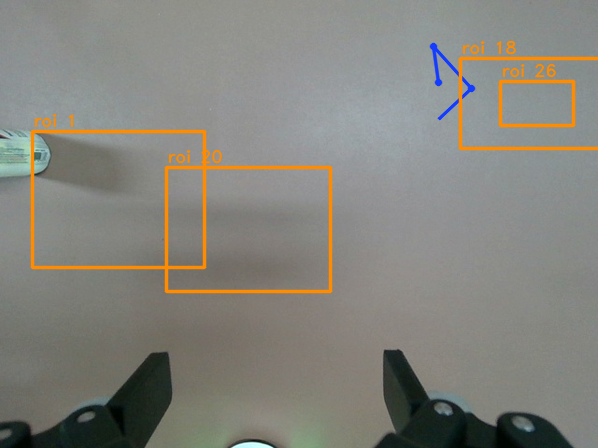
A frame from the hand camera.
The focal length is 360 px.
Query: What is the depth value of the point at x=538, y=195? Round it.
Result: Somewhere near 59 cm.
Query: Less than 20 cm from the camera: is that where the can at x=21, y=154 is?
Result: No
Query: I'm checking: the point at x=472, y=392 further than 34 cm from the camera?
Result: Yes
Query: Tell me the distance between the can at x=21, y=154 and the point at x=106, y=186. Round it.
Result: I'd say 12 cm.
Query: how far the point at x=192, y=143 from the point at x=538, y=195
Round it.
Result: 58 cm
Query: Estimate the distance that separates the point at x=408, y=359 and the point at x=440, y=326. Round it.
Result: About 8 cm, straight-line.
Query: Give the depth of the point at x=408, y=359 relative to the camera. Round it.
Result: The camera is 65 cm from the point at x=408, y=359.
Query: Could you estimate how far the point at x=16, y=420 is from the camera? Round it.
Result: The camera is 71 cm from the point at x=16, y=420.
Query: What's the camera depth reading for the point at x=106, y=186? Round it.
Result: Close to 61 cm.
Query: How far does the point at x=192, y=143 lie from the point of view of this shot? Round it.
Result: 59 cm from the camera.
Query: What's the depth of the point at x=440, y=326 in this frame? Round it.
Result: It's 64 cm away.
